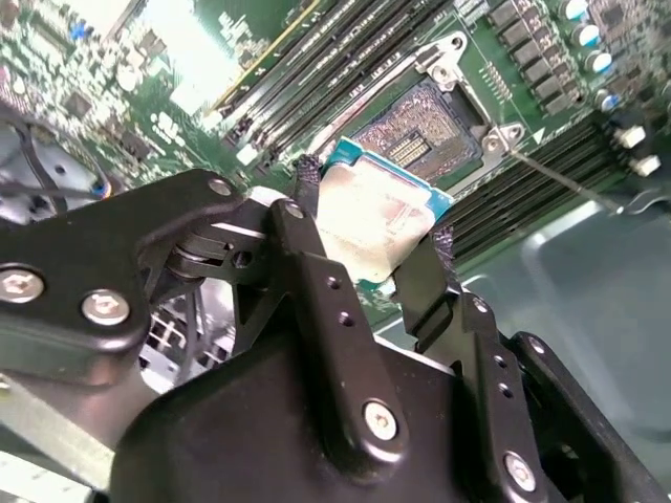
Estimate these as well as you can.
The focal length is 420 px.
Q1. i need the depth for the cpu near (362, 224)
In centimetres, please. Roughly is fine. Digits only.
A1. 15

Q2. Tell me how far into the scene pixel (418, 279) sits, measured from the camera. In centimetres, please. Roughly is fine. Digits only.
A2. 14

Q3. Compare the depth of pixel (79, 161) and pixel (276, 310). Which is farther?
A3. pixel (79, 161)

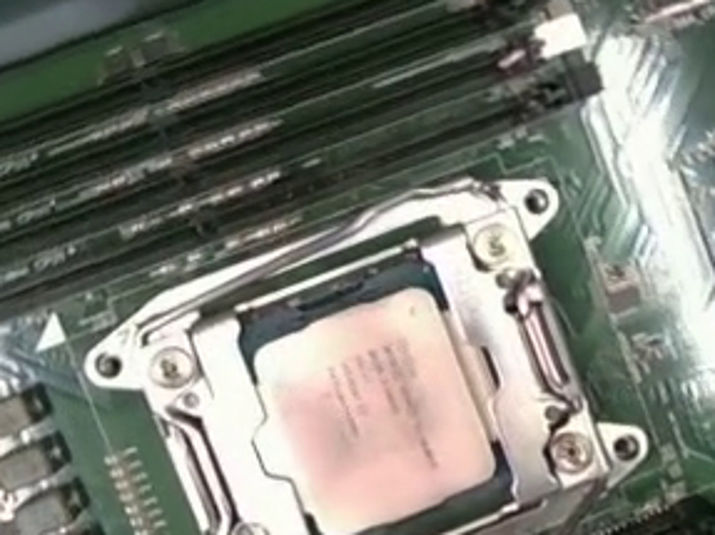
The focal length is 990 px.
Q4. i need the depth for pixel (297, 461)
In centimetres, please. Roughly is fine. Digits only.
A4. 20

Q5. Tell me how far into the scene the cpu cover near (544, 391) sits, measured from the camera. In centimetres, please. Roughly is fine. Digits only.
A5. 20

